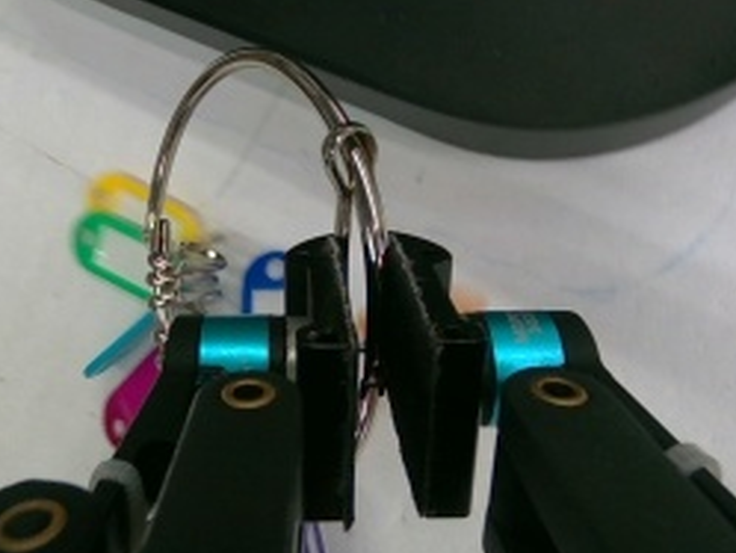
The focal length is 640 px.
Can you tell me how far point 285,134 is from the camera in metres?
0.208

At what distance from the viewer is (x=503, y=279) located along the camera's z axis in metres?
0.189

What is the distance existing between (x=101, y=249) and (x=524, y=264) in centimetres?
14.1

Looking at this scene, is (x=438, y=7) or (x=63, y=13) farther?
(x=63, y=13)

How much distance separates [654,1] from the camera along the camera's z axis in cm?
18.7

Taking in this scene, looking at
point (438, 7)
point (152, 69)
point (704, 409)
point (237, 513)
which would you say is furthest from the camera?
point (152, 69)

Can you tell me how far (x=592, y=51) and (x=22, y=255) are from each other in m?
0.203

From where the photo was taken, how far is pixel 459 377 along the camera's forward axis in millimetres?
80

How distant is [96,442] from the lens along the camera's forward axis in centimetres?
21.2

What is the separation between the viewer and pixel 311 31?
0.683ft

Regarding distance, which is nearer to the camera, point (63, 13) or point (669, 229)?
point (669, 229)

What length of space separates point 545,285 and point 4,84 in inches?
8.33

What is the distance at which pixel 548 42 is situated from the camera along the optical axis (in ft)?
0.630

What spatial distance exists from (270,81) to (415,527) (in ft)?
0.479

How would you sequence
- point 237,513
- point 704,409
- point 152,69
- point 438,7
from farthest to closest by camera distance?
point 152,69
point 438,7
point 704,409
point 237,513

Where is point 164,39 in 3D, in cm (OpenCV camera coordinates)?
(-7.3, -8.4, 22.1)

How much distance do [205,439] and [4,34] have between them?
244 mm

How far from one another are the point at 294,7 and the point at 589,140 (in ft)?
0.346

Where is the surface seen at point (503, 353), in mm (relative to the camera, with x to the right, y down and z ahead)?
(17, 10, 84)

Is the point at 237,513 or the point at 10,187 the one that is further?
the point at 10,187

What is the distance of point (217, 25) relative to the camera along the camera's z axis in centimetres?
18.7

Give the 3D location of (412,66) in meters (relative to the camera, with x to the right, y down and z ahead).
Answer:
(0.013, -0.065, 0.200)

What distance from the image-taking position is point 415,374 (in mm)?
87
